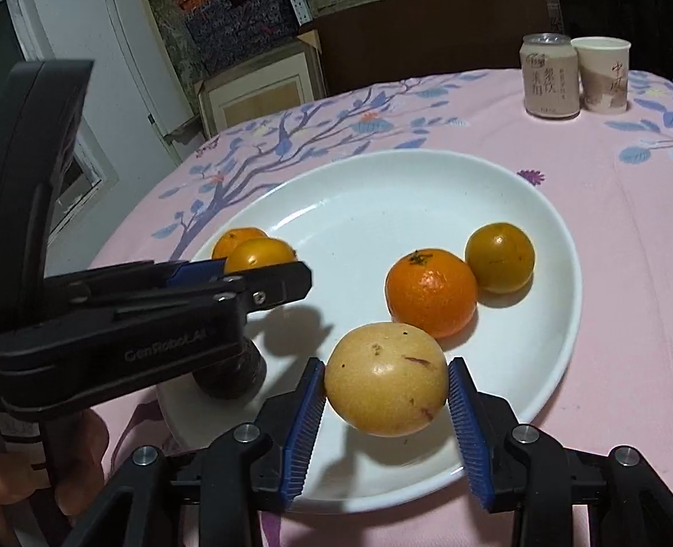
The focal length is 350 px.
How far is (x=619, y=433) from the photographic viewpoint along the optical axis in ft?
0.344

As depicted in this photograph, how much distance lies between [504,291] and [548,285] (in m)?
0.024

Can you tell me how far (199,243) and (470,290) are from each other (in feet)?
0.963

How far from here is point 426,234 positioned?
0.234 metres

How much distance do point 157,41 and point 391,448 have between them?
1.778 meters

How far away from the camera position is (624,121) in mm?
256

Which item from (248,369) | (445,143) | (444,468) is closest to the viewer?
(444,468)

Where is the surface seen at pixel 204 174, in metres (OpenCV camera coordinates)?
(-0.213, -0.154, 0.518)

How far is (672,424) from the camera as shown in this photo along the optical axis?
0.092m

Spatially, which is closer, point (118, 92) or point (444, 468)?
point (444, 468)

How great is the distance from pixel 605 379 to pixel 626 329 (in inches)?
1.32

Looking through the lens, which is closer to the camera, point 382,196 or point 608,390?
point 608,390

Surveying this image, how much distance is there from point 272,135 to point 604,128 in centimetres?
47.0

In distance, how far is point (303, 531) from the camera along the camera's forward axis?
134 mm

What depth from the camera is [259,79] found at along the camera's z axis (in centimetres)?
127.2

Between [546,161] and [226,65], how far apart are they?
162.7 centimetres

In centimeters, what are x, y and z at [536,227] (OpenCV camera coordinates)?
(11.3, -2.7, 17.7)

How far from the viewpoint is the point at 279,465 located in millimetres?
69

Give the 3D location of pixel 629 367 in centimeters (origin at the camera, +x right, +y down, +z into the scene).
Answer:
(14.0, 4.6, 12.2)

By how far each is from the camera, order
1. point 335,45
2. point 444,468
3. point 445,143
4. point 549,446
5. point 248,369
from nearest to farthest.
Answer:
point 549,446 < point 444,468 < point 248,369 < point 445,143 < point 335,45

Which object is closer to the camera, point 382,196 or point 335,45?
point 382,196

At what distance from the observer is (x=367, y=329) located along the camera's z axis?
119 mm

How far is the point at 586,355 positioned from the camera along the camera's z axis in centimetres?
13.9
